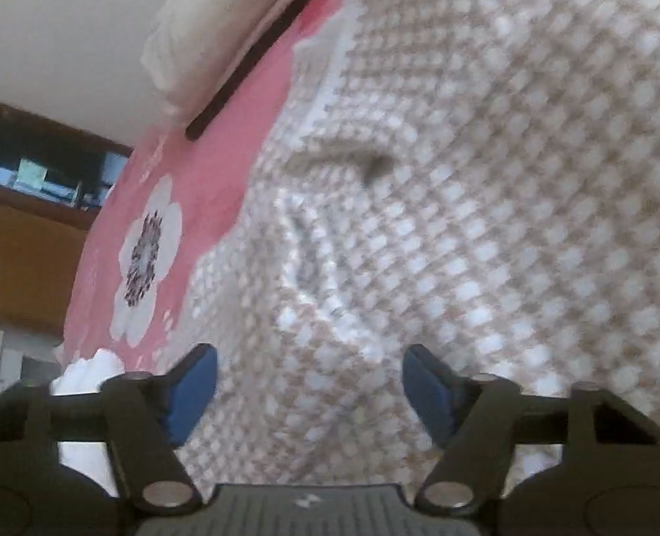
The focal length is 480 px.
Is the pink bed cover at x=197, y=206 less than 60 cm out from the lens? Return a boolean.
True
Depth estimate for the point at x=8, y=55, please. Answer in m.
1.326 m
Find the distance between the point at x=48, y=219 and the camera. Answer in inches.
85.0 in
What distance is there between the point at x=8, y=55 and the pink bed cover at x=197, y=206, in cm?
151.0 cm
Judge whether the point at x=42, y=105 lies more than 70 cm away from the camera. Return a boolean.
True
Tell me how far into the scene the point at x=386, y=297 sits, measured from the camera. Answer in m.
0.180 m
